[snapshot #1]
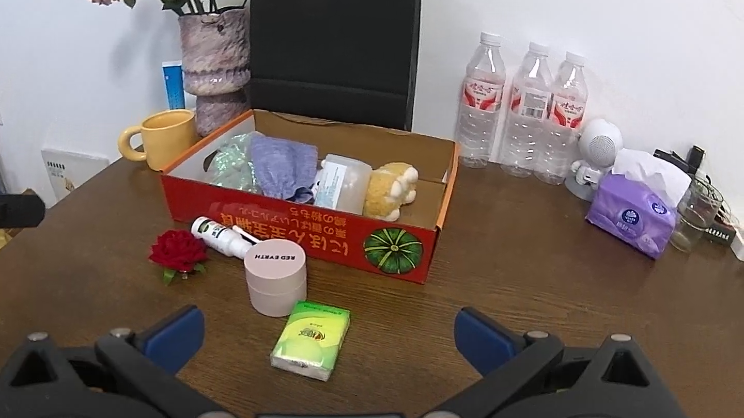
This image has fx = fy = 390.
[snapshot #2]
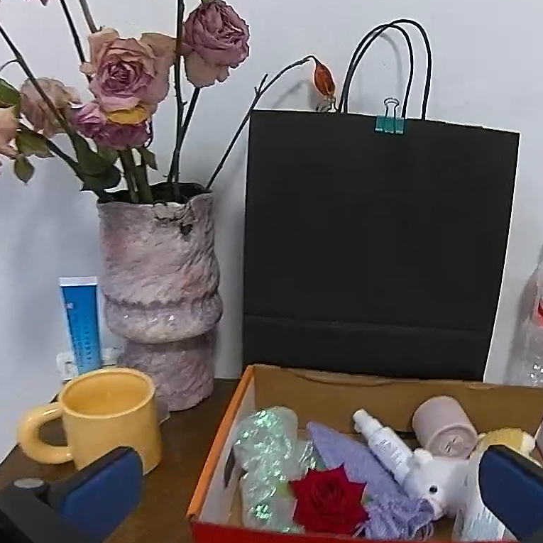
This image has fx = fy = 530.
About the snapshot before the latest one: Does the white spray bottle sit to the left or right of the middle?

left

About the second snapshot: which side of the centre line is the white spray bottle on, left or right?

right

